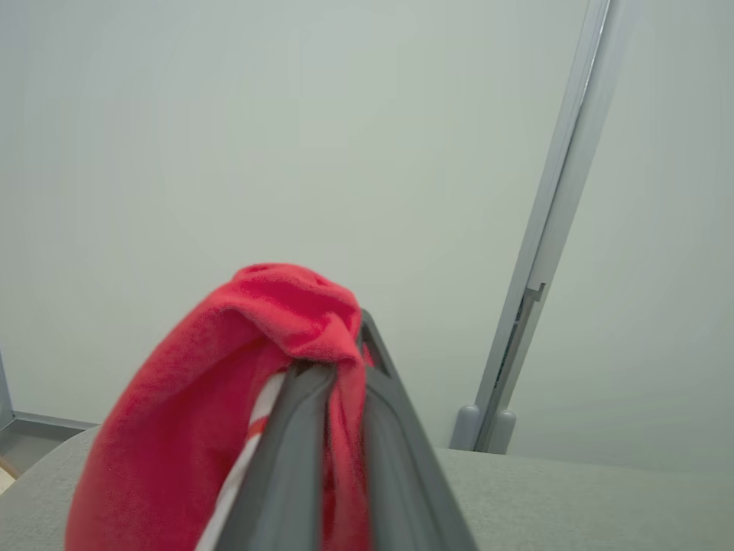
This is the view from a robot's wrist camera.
Say which is nearer to the lens: point (484,478) or point (93,327).
=> Checking point (484,478) against point (93,327), the one with less depth is point (484,478).
How far back from the lens is point (615,317)? Answer in m.
=> The z-distance from the camera to point (615,317) is 0.686 m.
Tell me how far into the scene point (4,291) sits, measured from the camera. Answer in m.
=> In camera coordinates, point (4,291) has a depth of 0.622 m.
depth of point (256,55)
Answer in m.
=> Point (256,55) sits 0.542 m from the camera.
